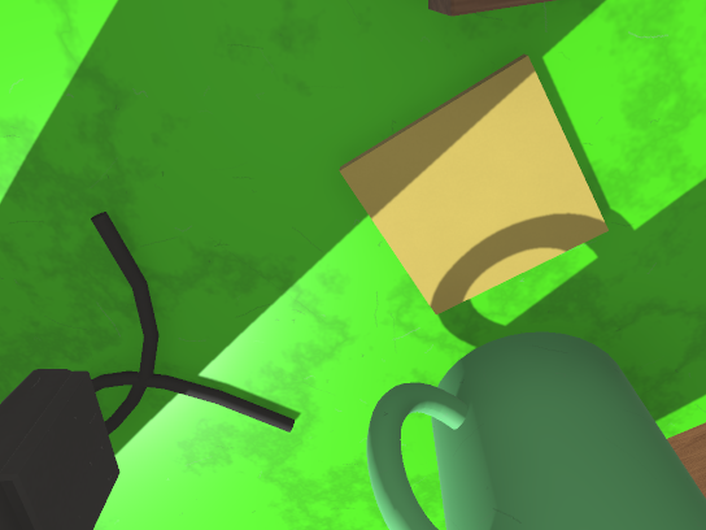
Euclidean the mug located at column 541, row 464–the tile located at column 478, row 189 (millimeters) = 83
the tile located at column 478, row 189 depth value (millimeters) = 163
the point at column 240, row 353–the point at column 435, row 299 distance (millimeters) = 81
farther item, the point at column 64, row 264 vs the mug located at column 541, row 464 = point at column 64, row 264
less depth (the point at column 206, row 466 vs the point at column 430, row 104) = point at column 430, row 104
the point at column 435, row 299 to the point at column 522, row 473 depth separation (millimeters) = 37
the point at column 126, row 400 depth estimate (millimeters) = 212
